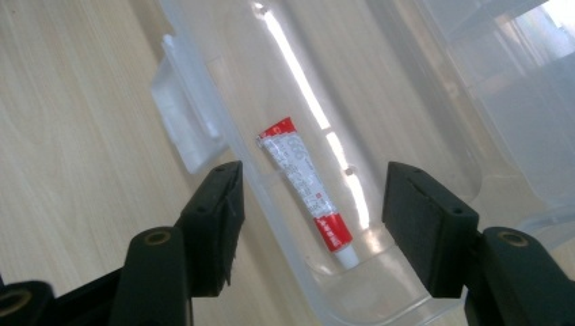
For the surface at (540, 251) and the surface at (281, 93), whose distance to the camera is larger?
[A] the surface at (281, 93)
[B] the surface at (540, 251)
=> A
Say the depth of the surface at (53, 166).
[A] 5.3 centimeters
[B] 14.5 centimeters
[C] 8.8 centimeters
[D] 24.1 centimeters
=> D
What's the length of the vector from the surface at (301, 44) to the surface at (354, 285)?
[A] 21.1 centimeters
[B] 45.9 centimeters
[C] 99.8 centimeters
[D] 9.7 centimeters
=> A
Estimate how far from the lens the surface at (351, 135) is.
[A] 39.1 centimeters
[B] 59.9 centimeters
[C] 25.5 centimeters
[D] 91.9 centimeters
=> C
